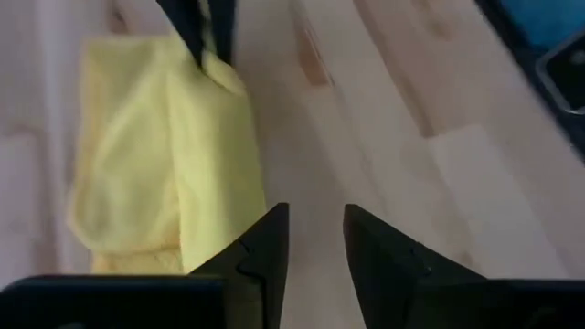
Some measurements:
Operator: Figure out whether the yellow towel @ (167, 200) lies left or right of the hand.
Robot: Left
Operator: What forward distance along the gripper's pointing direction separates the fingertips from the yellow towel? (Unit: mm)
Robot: Approximately 45 millimeters
